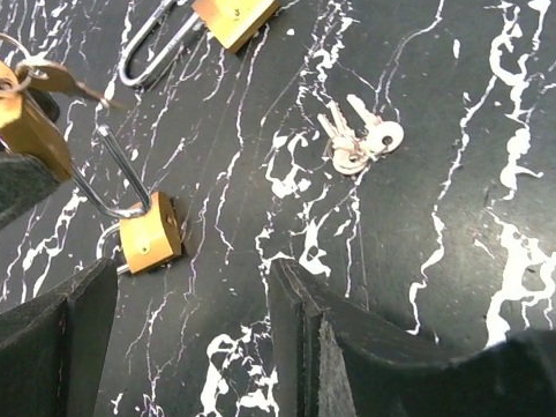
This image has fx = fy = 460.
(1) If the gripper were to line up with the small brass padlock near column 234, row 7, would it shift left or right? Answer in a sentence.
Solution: The small brass padlock near column 234, row 7 lies to the gripper's right.
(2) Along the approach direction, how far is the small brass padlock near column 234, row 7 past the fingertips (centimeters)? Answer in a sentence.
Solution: The approach-axis offset between the TCP and the small brass padlock near column 234, row 7 is 21.9 cm.
